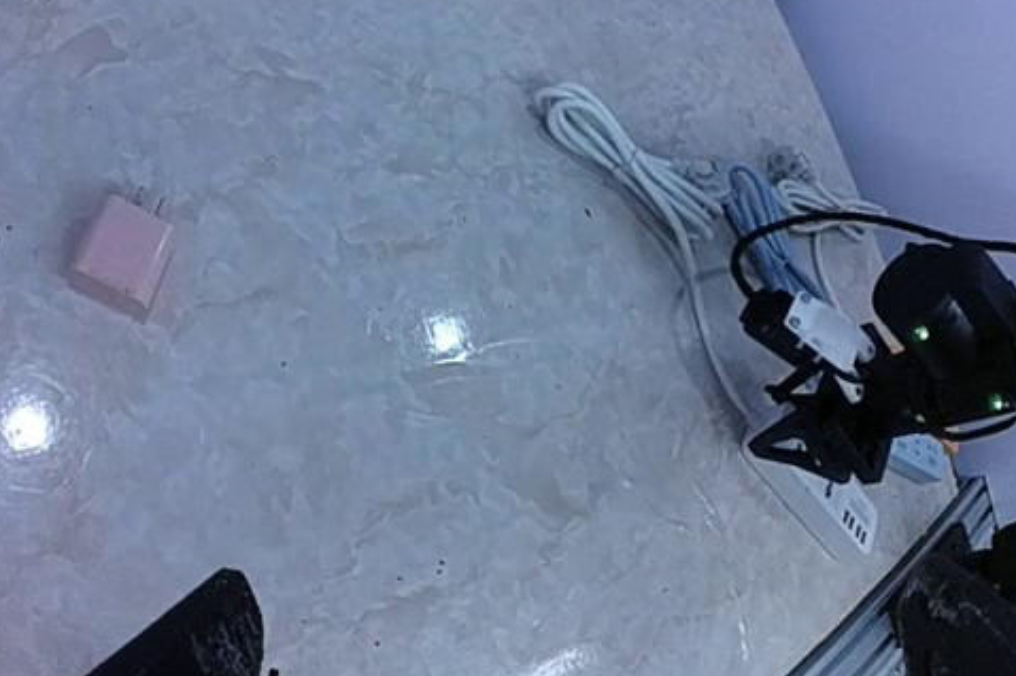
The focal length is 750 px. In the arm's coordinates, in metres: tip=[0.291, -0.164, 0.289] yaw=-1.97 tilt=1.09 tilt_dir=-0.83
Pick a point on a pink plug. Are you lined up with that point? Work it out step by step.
Pink plug: pixel (122, 262)
Spot straight below the gripper: (196, 585)
Offset right in the picture ~ -0.060 m
Offset up in the picture ~ 0.135 m
Picture right, in the arm's axes = (cos(yaw), sin(yaw)) = (cos(-1.97), sin(-1.97)) = (-0.389, -0.921)
Picture up, in the arm's axes = (-sin(yaw), cos(yaw)) = (0.921, -0.389)
Move = offset right * picture right + offset up * picture up = -0.060 * (-0.389, -0.921) + 0.135 * (0.921, -0.389) = (0.148, 0.003) m
Goal = tip + move = (0.291, -0.164) + (0.148, 0.003) = (0.439, -0.161) m
Length of the move = sqrt(0.148**2 + 0.003**2) = 0.148 m
Lined up (within 0.02 m)? 0.148 >= 0.02, so no
